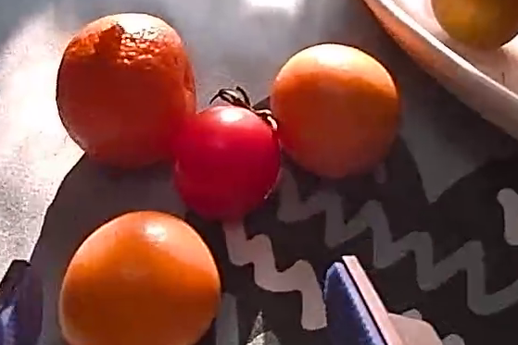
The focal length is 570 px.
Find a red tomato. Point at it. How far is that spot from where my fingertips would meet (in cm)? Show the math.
Where the fingertips would meet: at (193, 282), depth ≈ 12.9 cm
Red tomato: at (223, 162), depth ≈ 15.4 cm
Ahead = object depth − fingertip depth = 15.4 − 12.9 = 2.5 cm
Right of the fingertips ≈ 0.8 cm
Down from the fingertips ≈ -2.7 cm
Straight-line distance = √(ahead² + right² + down²) = √(2.5² + 0.8² + (-2.7)²) = 3.8 cm
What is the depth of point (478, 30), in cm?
17.6
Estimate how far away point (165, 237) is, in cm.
12.9
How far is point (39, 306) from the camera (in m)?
0.119
